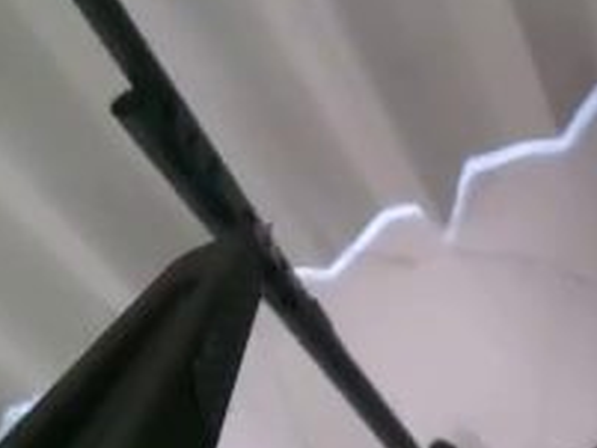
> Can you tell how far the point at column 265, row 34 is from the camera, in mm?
The point at column 265, row 34 sits about 1327 mm away.
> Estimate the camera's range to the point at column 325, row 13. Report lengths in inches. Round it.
Around 51 in.
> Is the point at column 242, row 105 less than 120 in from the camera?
yes
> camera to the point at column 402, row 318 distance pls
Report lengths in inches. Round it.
Its depth is about 55 in.
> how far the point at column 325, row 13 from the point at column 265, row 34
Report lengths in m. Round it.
Somewhere around 0.08 m.
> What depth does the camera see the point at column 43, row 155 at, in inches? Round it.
Around 53 in.
